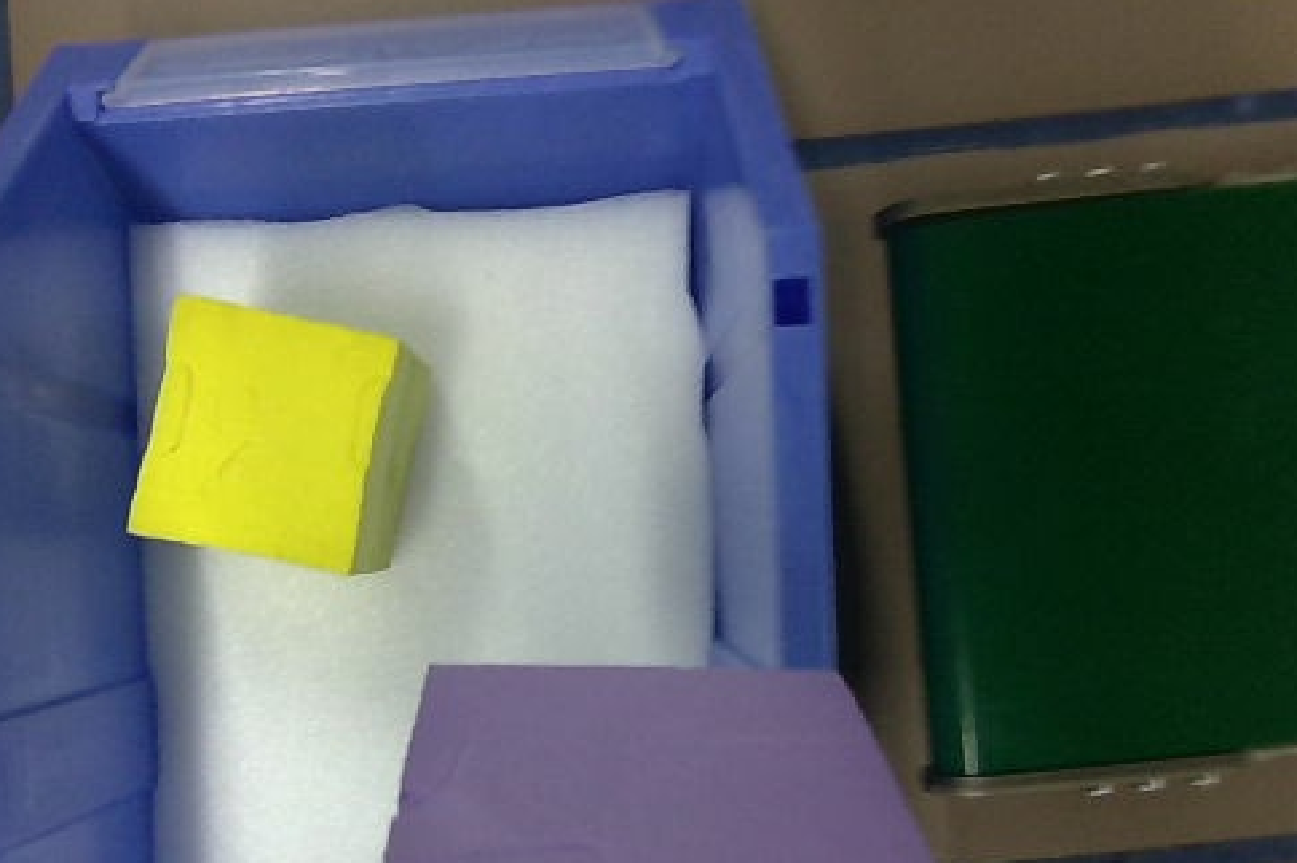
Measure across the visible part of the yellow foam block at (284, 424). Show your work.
Physical span: about 6.1 cm
Opposite edges: (258, 553), (306, 320)
Span in the image = sqrt((306 - 258)^2 + (553 - 320)^2) = 238 px
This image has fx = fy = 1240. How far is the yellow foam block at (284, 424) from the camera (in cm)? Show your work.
Depth = focal length * physical span / span in the image = 1240 * 6.1 / 238 = 31.8 cm
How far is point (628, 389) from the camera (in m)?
0.376
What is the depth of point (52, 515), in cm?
33.4
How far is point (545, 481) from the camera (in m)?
0.377
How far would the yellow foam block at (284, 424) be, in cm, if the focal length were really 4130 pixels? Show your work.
Depth = focal length * physical span / span in the image = 4130 * 6.1 / 238 = 105.9 cm
